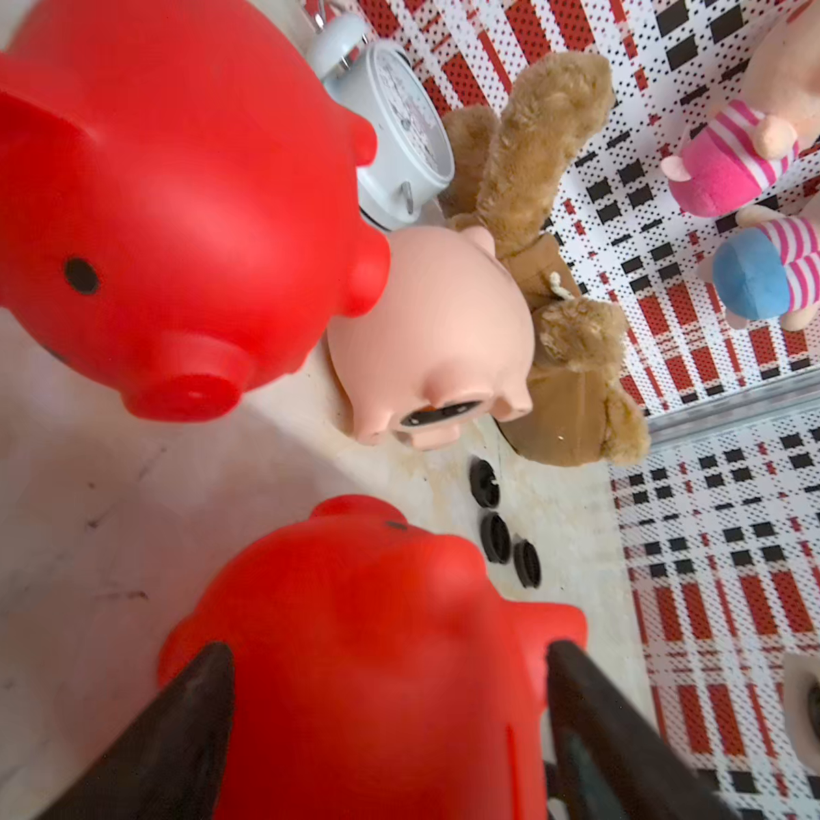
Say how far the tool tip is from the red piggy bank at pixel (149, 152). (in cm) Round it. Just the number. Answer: 11
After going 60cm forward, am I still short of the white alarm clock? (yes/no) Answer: No
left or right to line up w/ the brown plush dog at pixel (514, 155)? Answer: right
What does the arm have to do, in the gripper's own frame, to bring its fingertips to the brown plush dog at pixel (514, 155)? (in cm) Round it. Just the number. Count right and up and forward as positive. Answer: (9, 9, 29)
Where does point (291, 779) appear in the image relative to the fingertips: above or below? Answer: Below
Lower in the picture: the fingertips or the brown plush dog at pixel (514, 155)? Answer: The fingertips
